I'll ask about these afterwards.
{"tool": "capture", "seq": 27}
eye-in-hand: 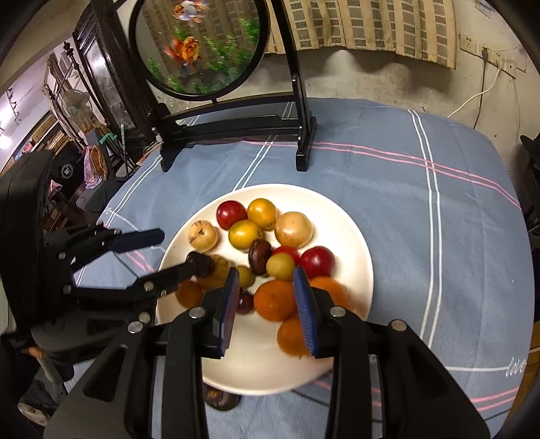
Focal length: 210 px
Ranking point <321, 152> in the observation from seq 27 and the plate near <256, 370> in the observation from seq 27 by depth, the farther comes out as point <321, 152> in the observation from seq 27.
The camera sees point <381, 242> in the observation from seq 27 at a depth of 8.7 inches.
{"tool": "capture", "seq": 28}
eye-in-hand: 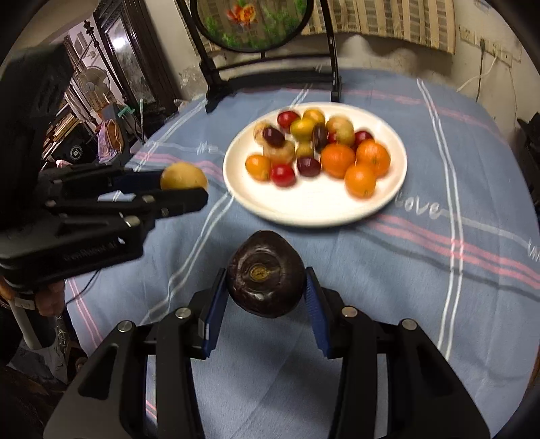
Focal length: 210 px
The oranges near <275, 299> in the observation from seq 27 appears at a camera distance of 7.3 inches.
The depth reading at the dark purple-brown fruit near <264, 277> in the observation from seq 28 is 4.1 inches.
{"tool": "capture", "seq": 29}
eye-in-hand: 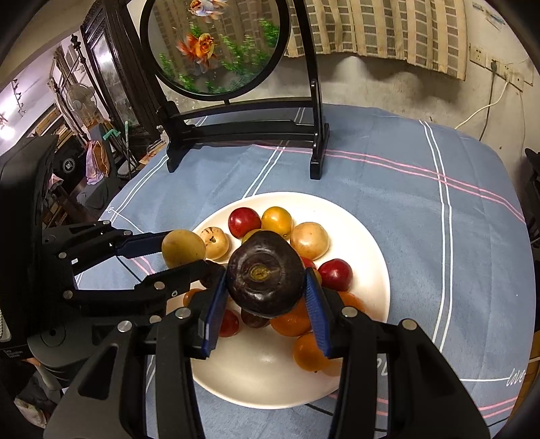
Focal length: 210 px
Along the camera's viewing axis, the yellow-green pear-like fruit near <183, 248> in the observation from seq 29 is 5.9 inches out.
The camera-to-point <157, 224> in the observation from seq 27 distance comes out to 13.5 inches.
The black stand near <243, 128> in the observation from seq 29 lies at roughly 15.3 inches from the camera.
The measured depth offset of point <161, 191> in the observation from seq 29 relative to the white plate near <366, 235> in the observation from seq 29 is 7.7 inches.
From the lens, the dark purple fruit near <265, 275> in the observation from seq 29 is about 4.1 inches away.
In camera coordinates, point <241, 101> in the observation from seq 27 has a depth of 13.1 inches.
